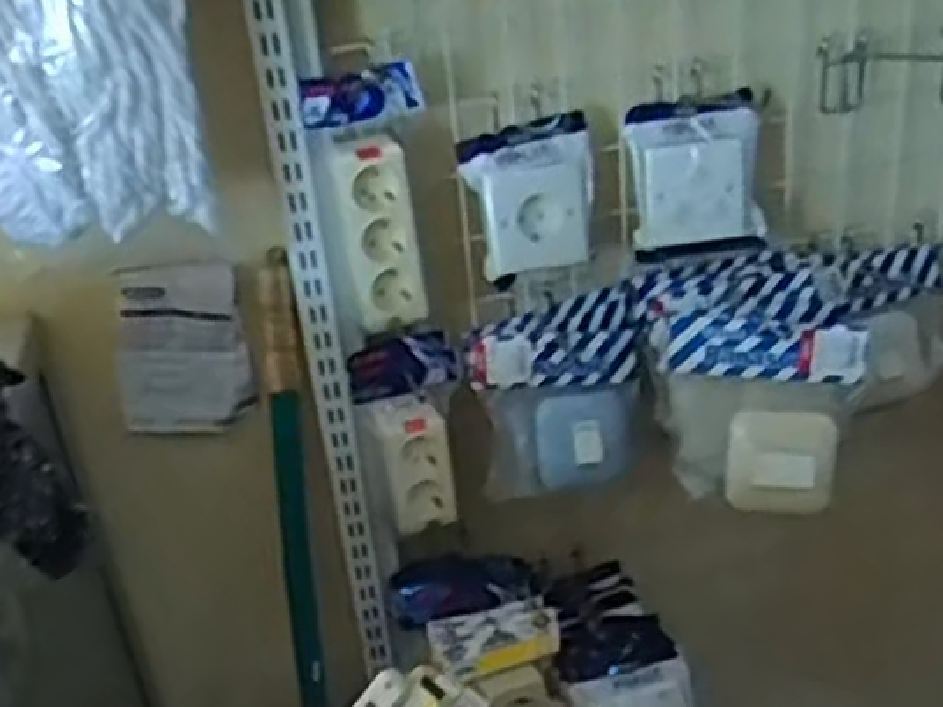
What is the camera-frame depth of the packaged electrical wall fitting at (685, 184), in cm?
102.2
